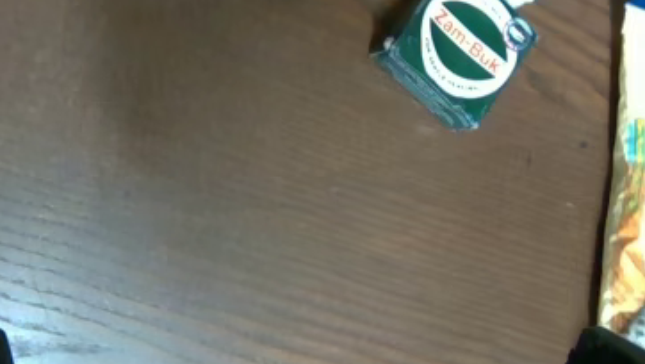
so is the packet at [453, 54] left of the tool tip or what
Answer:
No
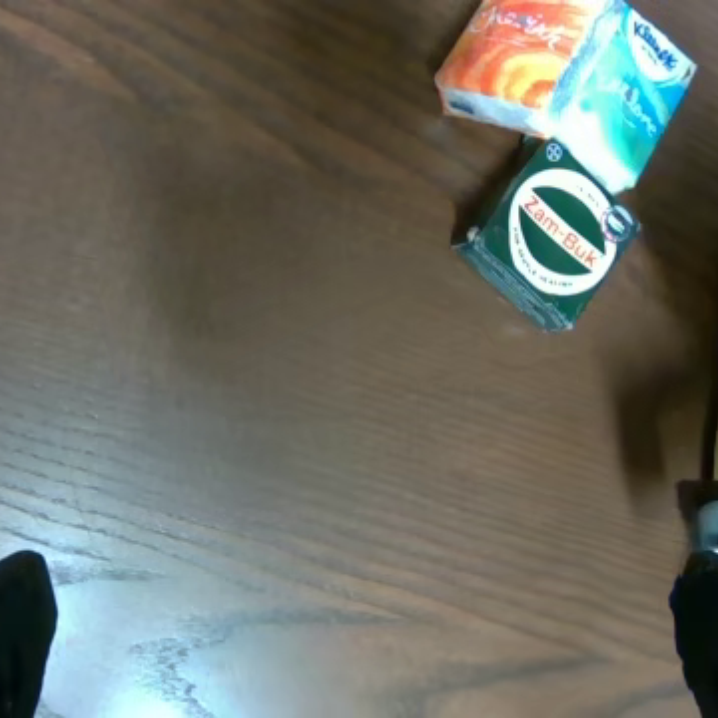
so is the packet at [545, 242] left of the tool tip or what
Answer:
No
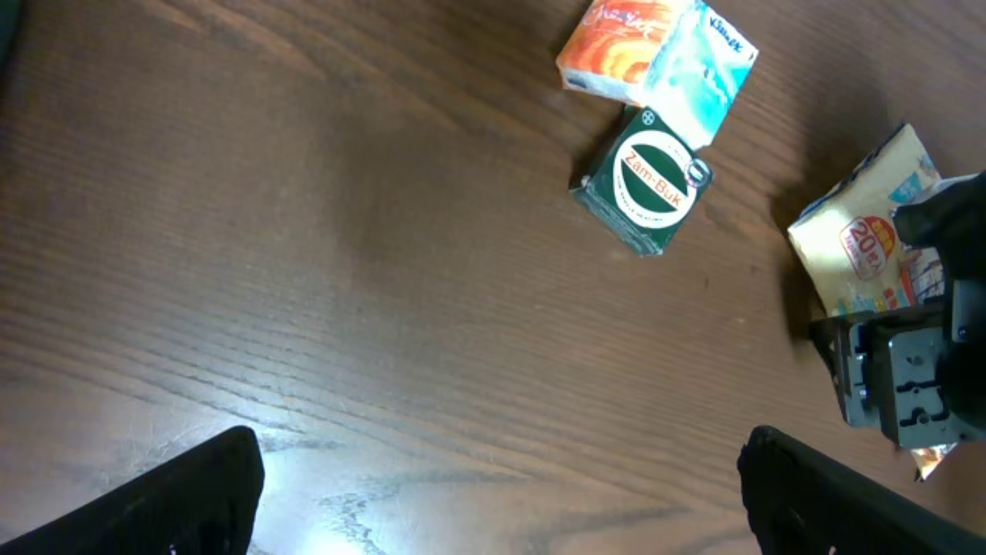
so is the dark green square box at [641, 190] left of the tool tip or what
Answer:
No
